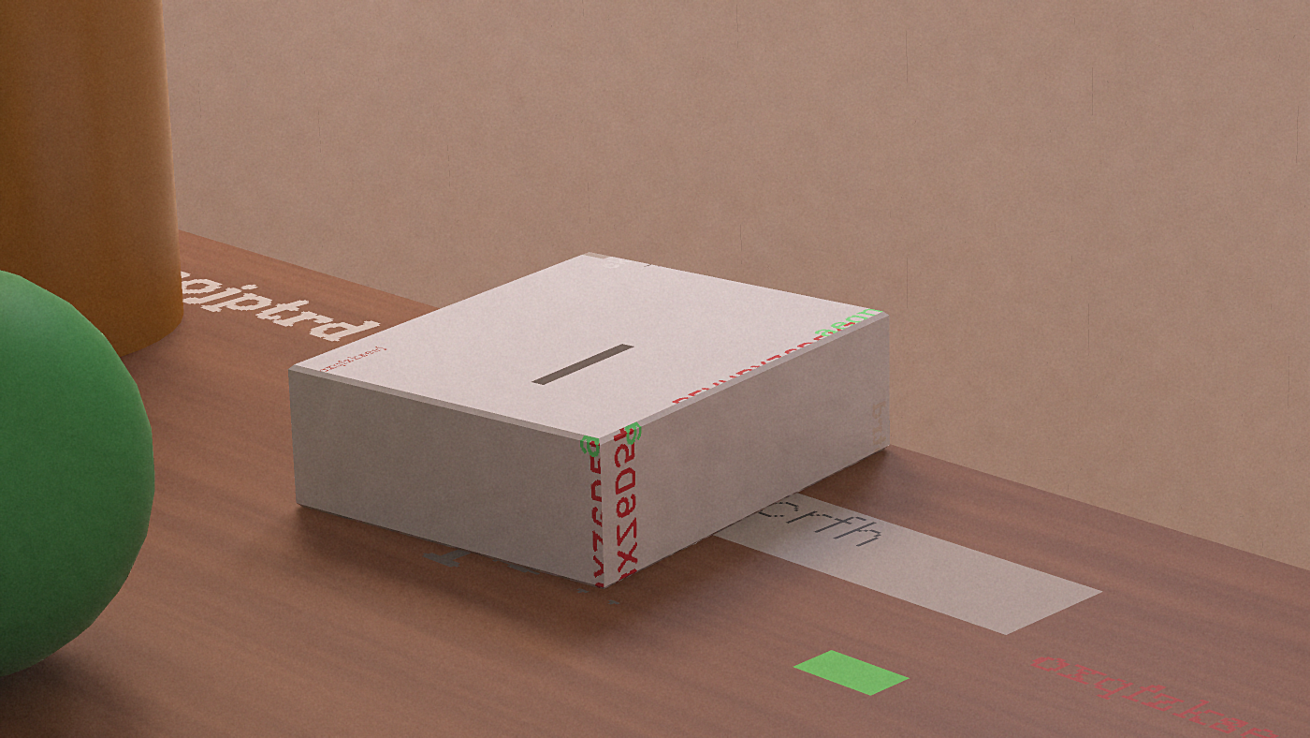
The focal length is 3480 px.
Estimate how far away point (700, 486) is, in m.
0.602
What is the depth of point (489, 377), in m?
0.609
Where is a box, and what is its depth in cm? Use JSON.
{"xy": [590, 415], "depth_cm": 58.9}
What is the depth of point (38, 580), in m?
0.528
